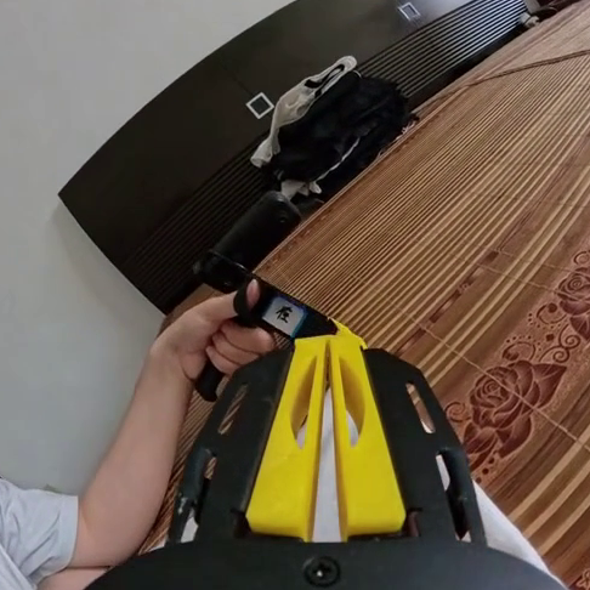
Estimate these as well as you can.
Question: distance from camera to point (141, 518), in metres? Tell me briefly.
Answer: Seen from the camera, point (141, 518) lies at a depth of 0.346 metres.

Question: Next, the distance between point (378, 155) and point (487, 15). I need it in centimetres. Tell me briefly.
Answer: The distance from point (378, 155) to point (487, 15) is 123.5 centimetres.

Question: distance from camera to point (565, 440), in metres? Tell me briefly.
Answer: The distance from the camera to point (565, 440) is 0.140 metres.

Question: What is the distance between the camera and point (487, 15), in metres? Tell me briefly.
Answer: Point (487, 15) appears at a camera distance of 1.167 metres.

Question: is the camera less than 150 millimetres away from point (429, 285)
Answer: No.

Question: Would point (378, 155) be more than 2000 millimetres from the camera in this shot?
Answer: No.

